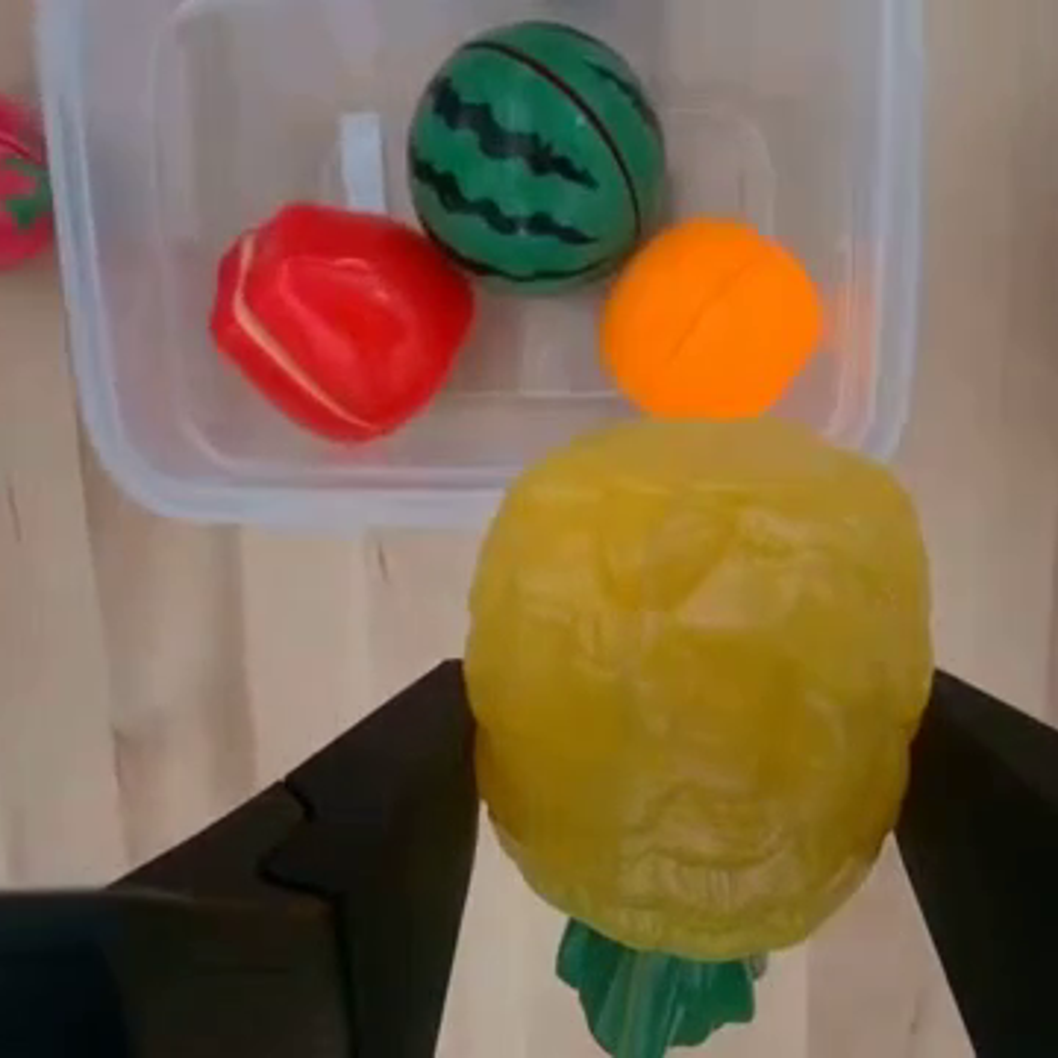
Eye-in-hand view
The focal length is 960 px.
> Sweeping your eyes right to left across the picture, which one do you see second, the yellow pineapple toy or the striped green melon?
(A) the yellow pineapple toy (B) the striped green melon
B
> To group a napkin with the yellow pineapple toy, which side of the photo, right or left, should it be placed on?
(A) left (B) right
B
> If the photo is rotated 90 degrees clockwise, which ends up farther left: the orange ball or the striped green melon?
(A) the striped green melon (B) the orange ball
B
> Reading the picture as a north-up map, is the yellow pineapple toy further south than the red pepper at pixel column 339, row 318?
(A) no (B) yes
B
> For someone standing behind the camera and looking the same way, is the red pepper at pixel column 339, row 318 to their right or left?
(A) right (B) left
B
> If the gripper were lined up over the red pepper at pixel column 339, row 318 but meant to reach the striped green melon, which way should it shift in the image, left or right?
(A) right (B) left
A
